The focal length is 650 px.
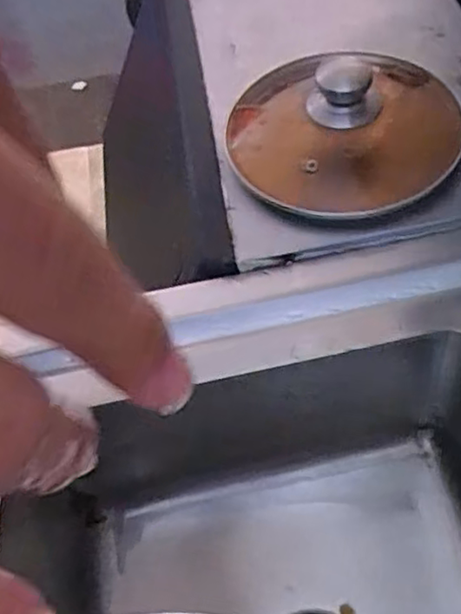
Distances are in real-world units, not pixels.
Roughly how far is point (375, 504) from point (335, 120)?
310mm

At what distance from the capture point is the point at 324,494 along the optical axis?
54.0cm

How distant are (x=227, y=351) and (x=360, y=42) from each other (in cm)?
32.9

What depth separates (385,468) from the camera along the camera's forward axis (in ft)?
1.764

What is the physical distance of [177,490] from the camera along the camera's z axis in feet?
1.784

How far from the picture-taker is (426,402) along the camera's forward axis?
491 millimetres

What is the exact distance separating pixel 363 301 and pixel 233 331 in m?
0.091

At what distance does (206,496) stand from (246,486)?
0.034 m

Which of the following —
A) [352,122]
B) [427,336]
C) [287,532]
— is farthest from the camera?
[287,532]

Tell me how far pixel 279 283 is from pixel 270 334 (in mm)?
40

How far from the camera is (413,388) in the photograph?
1.552 feet

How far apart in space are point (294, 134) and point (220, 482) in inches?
11.36

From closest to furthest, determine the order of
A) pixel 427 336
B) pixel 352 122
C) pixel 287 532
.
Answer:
pixel 427 336 < pixel 352 122 < pixel 287 532

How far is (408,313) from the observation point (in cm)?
43.1

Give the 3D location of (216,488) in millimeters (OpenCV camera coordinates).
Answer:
(-11, 152, 544)

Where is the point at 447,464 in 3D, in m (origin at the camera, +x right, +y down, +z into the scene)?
(0.179, 0.131, 0.518)

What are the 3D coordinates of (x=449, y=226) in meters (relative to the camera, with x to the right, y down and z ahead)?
(0.157, -0.058, 0.452)

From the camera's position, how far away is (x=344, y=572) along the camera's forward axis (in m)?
0.514

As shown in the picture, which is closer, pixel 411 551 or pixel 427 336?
pixel 427 336

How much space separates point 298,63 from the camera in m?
0.543

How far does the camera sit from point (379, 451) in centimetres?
53.9

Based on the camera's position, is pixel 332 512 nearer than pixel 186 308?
No
